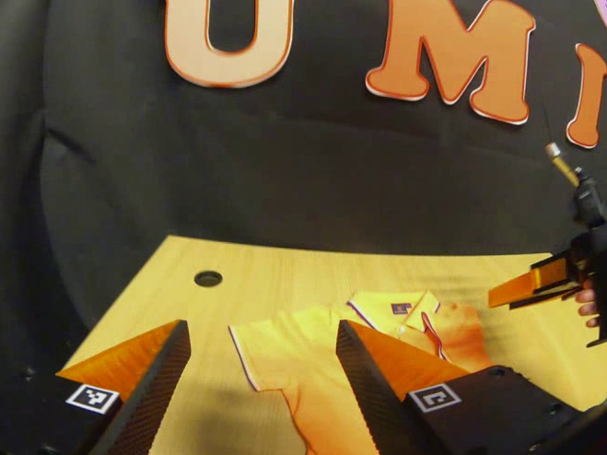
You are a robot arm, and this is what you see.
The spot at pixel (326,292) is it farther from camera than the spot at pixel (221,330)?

yes

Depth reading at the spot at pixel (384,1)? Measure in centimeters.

38.4

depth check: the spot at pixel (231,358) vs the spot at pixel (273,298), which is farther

spot at pixel (273,298)

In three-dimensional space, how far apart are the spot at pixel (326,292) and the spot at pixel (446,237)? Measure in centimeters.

35.3

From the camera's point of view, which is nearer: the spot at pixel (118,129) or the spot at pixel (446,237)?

spot at pixel (118,129)

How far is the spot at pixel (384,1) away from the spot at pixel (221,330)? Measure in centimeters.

72.5

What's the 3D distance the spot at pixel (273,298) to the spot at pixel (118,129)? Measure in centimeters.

50.4

